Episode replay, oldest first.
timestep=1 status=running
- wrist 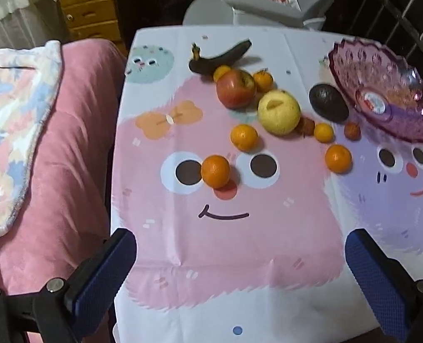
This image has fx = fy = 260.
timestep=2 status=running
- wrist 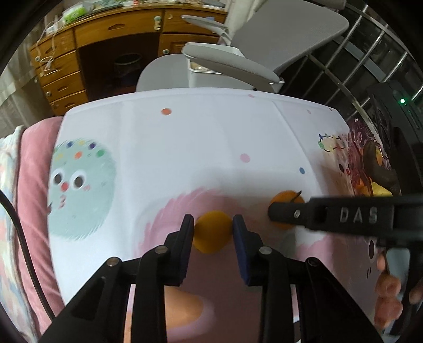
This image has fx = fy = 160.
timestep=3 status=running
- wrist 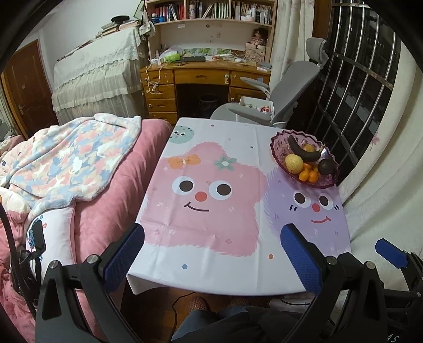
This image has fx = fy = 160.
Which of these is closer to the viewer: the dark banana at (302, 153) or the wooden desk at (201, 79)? dark banana
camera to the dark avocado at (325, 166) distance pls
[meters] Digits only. 0.436
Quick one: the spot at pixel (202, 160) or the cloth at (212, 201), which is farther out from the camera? spot at pixel (202, 160)
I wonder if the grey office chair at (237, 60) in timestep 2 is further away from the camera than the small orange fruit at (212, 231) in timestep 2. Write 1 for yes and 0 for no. 1
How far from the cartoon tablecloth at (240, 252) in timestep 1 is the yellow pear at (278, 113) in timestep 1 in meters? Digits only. 0.206
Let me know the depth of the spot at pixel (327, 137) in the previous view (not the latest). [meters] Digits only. 0.263
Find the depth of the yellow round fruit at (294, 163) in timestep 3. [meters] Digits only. 0.449
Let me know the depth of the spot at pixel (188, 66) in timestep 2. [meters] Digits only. 0.415
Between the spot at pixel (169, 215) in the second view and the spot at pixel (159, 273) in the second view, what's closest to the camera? spot at pixel (159, 273) in the second view
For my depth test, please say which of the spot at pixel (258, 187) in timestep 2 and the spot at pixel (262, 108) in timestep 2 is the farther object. spot at pixel (262, 108) in timestep 2
